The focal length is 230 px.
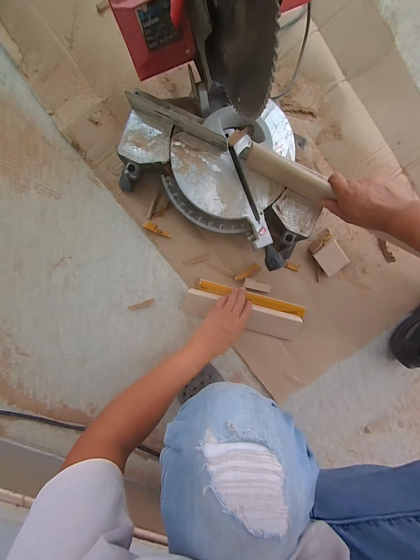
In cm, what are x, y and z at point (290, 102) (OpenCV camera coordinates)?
(18.7, -41.2, 52.5)

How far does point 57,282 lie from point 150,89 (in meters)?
0.51

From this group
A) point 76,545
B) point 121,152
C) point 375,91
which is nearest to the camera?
point 76,545

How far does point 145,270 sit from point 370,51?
70.8cm

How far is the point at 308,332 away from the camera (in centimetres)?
58.4

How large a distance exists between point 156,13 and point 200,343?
55.4 cm

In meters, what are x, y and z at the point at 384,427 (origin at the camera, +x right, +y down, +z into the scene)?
(0.487, 0.411, 0.630)

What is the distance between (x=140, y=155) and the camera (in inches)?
18.23

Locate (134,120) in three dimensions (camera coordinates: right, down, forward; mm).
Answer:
(-151, -320, 452)

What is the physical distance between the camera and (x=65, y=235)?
1.835ft

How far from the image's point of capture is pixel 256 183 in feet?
1.57

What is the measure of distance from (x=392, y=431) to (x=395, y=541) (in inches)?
18.86

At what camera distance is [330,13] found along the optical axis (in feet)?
1.60

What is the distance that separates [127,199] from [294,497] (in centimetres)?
59.1

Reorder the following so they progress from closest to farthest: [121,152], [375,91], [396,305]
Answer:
[121,152] < [375,91] < [396,305]

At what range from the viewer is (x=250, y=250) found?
564 millimetres

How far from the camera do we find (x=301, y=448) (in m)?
0.22

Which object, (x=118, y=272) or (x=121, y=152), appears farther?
(x=118, y=272)

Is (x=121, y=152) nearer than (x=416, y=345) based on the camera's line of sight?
Yes

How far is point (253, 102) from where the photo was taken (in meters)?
0.45

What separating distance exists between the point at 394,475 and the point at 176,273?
0.52 meters

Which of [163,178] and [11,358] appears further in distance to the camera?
[11,358]

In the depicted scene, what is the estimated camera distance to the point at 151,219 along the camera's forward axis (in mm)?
554
